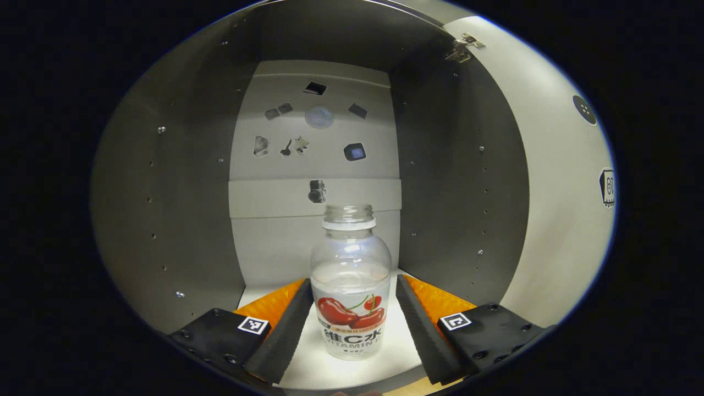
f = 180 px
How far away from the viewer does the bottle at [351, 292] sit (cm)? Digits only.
10.4
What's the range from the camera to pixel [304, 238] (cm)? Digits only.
31.8
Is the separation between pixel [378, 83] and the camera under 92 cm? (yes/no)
yes
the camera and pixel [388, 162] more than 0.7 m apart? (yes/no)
no
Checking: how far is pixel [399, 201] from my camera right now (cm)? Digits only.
38.6
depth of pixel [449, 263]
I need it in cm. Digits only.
25.1
